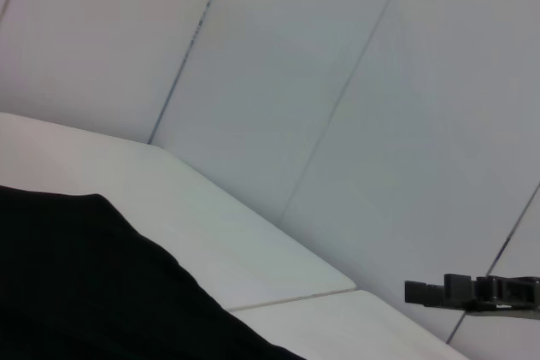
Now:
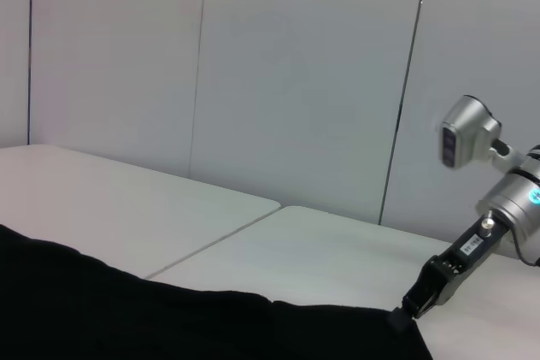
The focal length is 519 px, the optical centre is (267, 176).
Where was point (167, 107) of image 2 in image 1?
[283, 155]
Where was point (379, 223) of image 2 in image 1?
[449, 344]
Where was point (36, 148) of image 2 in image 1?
[155, 151]
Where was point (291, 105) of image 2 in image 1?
[400, 197]
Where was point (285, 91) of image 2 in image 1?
[399, 181]
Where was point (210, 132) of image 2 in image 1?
[313, 192]
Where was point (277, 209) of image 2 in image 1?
[351, 289]
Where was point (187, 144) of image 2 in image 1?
[288, 194]
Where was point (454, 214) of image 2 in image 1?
out of view
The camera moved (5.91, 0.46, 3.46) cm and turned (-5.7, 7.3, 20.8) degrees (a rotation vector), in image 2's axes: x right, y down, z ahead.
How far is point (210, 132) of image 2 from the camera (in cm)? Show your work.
Same point in image 1: (313, 192)
Lens distortion: small
With the camera's turn undone = (313, 192) rotated by (5.7, -7.3, -20.8) degrees = (242, 136)
Parallax in x = 242 − 210 = 32 px
Pixels from centre = 242 − 267 = -25 px
Depth = (focal length × move right − pixels from centre × move ahead) / parallax = (519 × 5.91 − (-25) × 3.46) / 32 = (3067.29 − (-86.5)) / 32 = 3153.79 / 32 = 98.6 cm
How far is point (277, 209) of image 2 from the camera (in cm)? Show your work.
Same point in image 1: (351, 289)
Lens distortion: small
With the camera's turn undone = (351, 289) rotated by (5.7, -7.3, -20.8) degrees = (309, 211)
Parallax in x = 309 − 277 = 32 px
Pixels from centre = 309 − 267 = 42 px
Depth = (focal length × move right − pixels from centre × move ahead) / parallax = (519 × 5.91 − 42 × 3.46) / 32 = (3067.29 − 145.32) / 32 = 2921.97 / 32 = 91.3 cm
